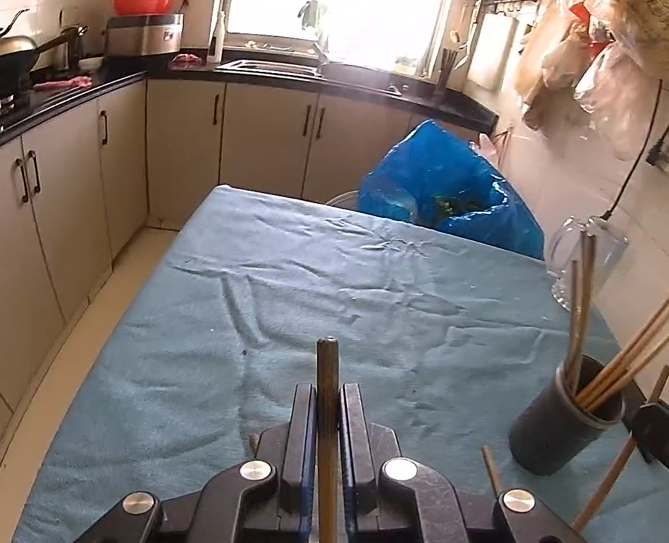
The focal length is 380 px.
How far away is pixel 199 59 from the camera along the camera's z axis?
149.7 centimetres

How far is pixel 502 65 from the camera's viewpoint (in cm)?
129.7

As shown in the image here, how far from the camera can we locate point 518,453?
306 millimetres

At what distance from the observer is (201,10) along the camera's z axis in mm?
1553

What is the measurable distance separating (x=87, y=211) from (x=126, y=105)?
440mm

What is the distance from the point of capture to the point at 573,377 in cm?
26.5

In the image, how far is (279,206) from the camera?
59.8 cm

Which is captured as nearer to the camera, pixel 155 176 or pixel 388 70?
pixel 155 176

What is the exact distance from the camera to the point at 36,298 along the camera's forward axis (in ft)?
2.907

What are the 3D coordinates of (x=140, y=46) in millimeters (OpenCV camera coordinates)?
(-754, -906, 1167)

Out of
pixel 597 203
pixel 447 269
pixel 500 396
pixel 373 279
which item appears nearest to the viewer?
pixel 500 396

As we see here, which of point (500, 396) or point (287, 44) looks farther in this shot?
point (287, 44)

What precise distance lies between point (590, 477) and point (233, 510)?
0.415m

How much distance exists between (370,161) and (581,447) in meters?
1.387

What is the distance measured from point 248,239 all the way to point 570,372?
41.6 centimetres

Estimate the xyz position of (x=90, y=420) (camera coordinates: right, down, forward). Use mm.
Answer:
(-202, 119, 250)

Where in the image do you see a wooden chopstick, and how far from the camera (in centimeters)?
(327, 372), 11.4 centimeters

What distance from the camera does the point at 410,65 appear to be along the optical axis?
1.798m
